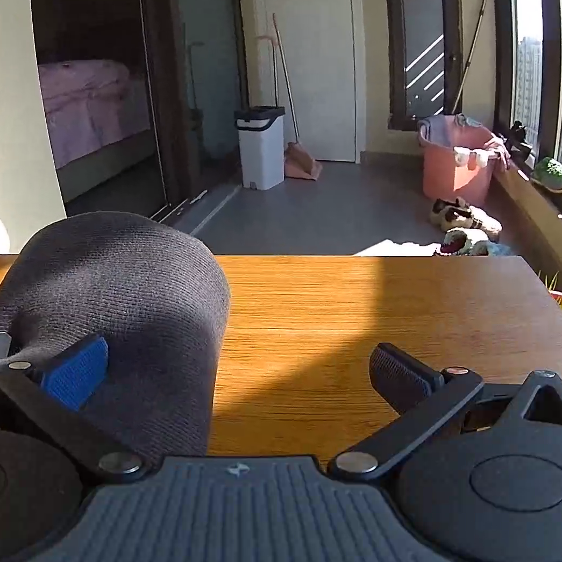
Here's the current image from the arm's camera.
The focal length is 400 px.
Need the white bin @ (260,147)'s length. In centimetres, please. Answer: 42.6 cm
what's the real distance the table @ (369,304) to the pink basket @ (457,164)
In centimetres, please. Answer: 163.9 cm
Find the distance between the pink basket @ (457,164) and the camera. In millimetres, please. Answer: 1574 mm
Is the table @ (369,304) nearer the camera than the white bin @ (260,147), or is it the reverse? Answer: the table
